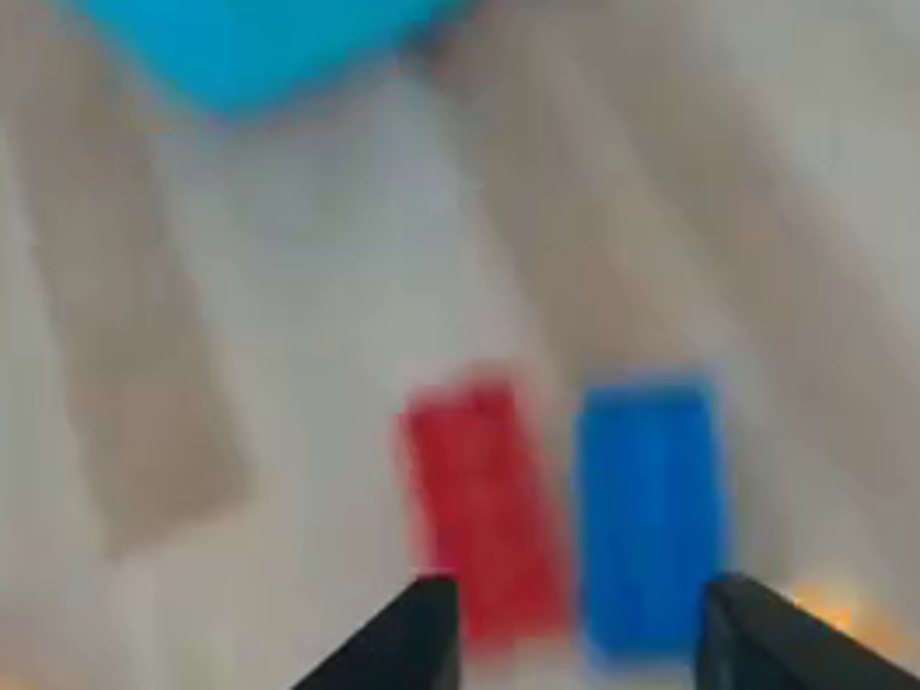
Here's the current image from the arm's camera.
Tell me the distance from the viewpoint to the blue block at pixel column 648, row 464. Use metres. 0.271 metres
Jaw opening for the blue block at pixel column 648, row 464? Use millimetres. 33 millimetres
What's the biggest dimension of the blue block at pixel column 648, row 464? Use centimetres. 6.7 centimetres
